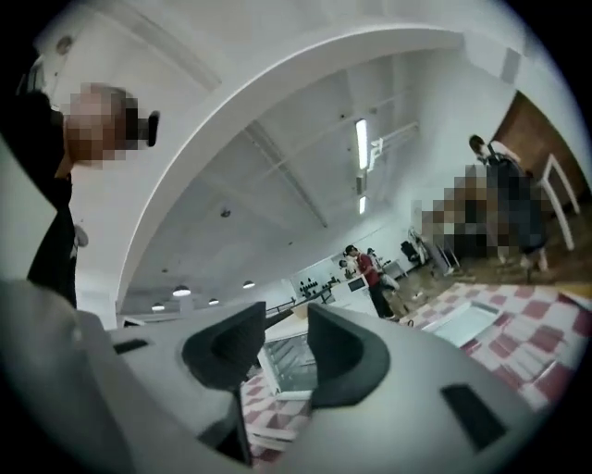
Distance, the spot at pixel x=285, y=115 to the spot at pixel x=369, y=121 (metres)?
1.76 meters.
Which of the spot at pixel x=369, y=121 and the spot at pixel x=285, y=115 is the camera farther from?
The spot at pixel x=369, y=121.
Depth of the spot at pixel x=398, y=130 from the viewer (metres)?
1.92 meters.
What depth would a depth sensor at the camera report for the spot at pixel x=375, y=117 (metres)?
2.03 meters.
What distance separates the spot at pixel x=309, y=172 from the camera (metres)?
3.13 meters.
I'd like the distance from the camera to the spot at pixel x=291, y=175. (in metres)
3.00 meters.
Checking: how far is the spot at pixel x=309, y=172 from the spot at pixel x=402, y=140 (metres)?
2.21 meters.
Let me know the depth of the spot at pixel x=402, y=140. (in metres)
2.10 meters.
